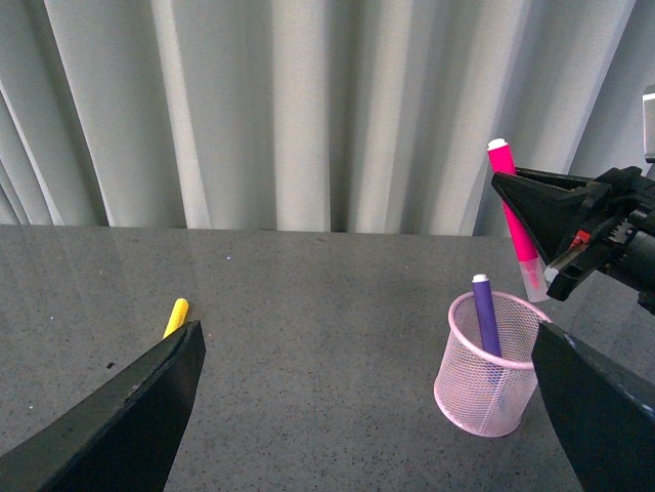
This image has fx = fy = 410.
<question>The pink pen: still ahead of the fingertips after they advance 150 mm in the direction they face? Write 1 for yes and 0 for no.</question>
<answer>1</answer>
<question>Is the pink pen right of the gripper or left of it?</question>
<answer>Right.</answer>
